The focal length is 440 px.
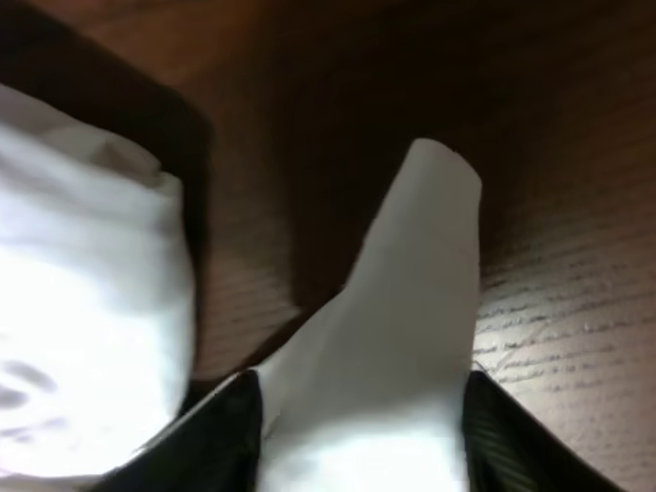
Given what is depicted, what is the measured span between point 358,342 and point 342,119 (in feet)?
0.154

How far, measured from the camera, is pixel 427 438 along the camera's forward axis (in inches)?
3.37

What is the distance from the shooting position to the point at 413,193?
0.091 metres

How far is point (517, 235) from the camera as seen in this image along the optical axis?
95 millimetres

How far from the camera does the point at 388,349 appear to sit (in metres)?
0.089

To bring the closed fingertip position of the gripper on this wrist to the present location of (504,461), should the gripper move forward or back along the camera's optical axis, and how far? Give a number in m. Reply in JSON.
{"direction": "back", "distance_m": 0.027}

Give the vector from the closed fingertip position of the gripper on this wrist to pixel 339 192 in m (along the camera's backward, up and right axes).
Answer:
(-0.007, 0.047, -0.005)

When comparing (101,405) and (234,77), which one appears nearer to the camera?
(234,77)

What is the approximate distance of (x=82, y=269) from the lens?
96 mm

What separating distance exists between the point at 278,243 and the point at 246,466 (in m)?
0.049

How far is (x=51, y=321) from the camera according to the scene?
102 mm

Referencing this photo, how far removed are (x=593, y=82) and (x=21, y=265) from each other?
11.8 centimetres

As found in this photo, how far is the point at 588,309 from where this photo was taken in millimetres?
97

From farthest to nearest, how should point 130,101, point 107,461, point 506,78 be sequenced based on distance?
point 107,461, point 130,101, point 506,78

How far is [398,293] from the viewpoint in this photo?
0.090m

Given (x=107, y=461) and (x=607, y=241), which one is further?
(x=107, y=461)

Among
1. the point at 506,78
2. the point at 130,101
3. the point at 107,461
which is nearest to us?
the point at 506,78

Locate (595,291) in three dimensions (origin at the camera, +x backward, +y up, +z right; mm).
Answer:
(-96, -10, 61)

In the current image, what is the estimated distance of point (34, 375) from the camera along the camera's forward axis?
0.111 meters

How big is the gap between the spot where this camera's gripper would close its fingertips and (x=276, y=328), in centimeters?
3.5

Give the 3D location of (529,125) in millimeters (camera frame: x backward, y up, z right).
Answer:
(-86, 25, 41)

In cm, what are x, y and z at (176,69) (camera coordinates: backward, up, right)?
(-9.9, 3.9, -3.3)

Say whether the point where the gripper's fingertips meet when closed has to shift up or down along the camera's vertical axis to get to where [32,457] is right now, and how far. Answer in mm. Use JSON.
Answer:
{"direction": "down", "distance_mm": 21}

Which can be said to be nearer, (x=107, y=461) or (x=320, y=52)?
(x=320, y=52)

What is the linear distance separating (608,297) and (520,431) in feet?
0.157

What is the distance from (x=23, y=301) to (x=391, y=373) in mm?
79
